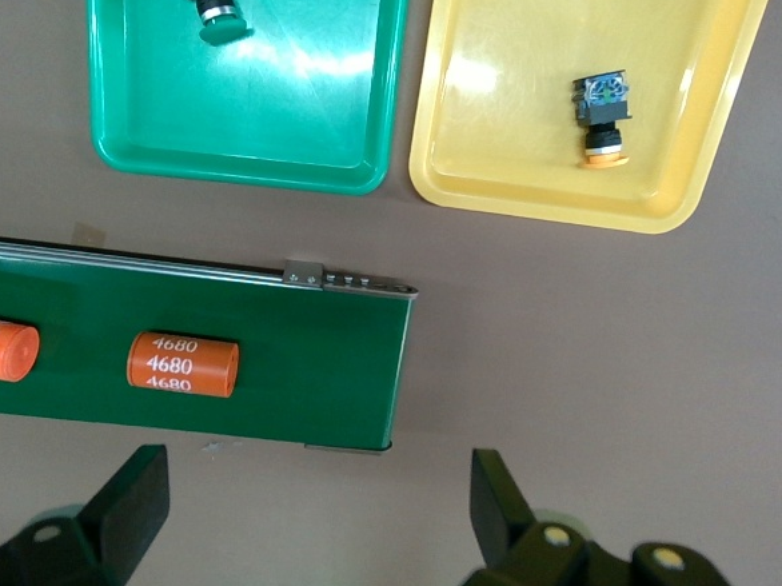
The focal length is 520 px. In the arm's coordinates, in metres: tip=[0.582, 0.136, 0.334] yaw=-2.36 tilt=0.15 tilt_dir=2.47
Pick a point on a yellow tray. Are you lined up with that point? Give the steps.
Yellow tray: at (525, 23)
Going straight down, the gripper lands at: (336, 241)
Gap right in the picture ≈ 0.164 m
Gap up in the picture ≈ 0.189 m
Picture right, in the arm's axes = (cos(yaw), sin(yaw)) = (cos(-2.36), sin(-2.36)) = (-0.710, -0.704)
Picture up, in the arm's axes = (-sin(yaw), cos(yaw)) = (0.704, -0.710)
Move = gap right × picture right + gap up × picture up = 0.164 × (-0.710, -0.704) + 0.189 × (0.704, -0.710) = (0.017, -0.250) m
Target = tip + move = (0.582, 0.136) + (0.017, -0.250) = (0.599, -0.114) m
Distance to move = √(0.017² + (-0.250)²) = 0.251 m
Lined up (within 0.02 m)? 0.251 ≥ 0.02, so no
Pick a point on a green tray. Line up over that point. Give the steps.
Green tray: at (288, 104)
Going straight down, the gripper lands at: (336, 241)
Gap right in the picture ≈ -0.039 m
Gap up in the picture ≈ 0.125 m
Picture right, in the arm's axes = (cos(yaw), sin(yaw)) = (cos(-2.36), sin(-2.36)) = (-0.710, -0.704)
Picture up, in the arm's axes = (-sin(yaw), cos(yaw)) = (0.704, -0.710)
Move = gap right × picture right + gap up × picture up = -0.039 × (-0.710, -0.704) + 0.125 × (0.704, -0.710) = (0.116, -0.061) m
Target = tip + move = (0.582, 0.136) + (0.116, -0.061) = (0.698, 0.075) m
Distance to move = √(0.116² + (-0.061)²) = 0.131 m
Already lined up (within 0.02 m)? 0.131 ≥ 0.02, so no
